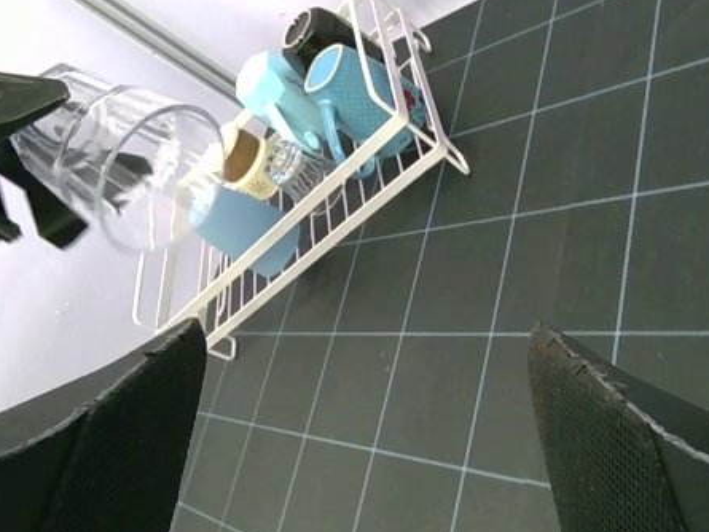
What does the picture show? A wrist or gripper camera view shows a white wire rack of mugs and glassware on a dark tiled surface, with a clear container held by a black gripper at the left.
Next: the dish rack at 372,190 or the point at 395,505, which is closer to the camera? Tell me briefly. Looks like the point at 395,505.
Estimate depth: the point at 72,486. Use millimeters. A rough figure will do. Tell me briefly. Close to 86 mm.
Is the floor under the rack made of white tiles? No, the tiles under the rack are dark grey with light grout lines.
